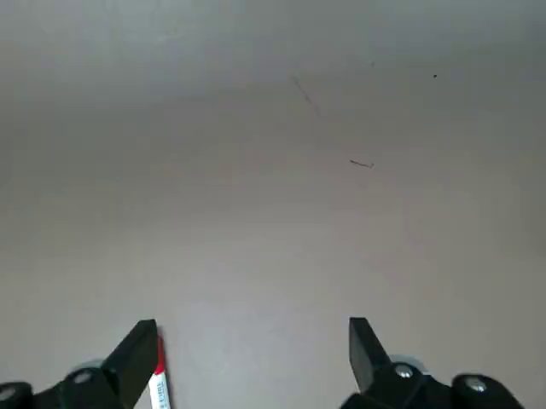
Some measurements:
1. how far away is the surface at (x=150, y=221) from the surface at (x=207, y=251)
[A] 186 millimetres [B] 103 millimetres [C] 57 millimetres [D] 337 millimetres
C
2. What depth would a depth sensor at the camera report for the surface at (x=72, y=116)?
[A] 78 millimetres [B] 149 millimetres [C] 41 millimetres [D] 284 millimetres
D
3. Tell me the distance from the camera to the surface at (x=31, y=182).
[A] 287 millimetres [B] 187 millimetres
A
4. Given 160 millimetres, is the surface at (x=150, y=221) nearer the camera than that?
[A] Yes [B] No
B
5. Guess how far the surface at (x=207, y=251) is from the lens.
[A] 158 millimetres [B] 292 millimetres
B
6. Say whether the surface at (x=334, y=172) is located less than 100 millimetres from the camera that shot this.
[A] No [B] Yes
A
7. What's the length of the vector from the surface at (x=148, y=29) to the surface at (x=72, y=116)?
[A] 176 millimetres [B] 99 millimetres
B
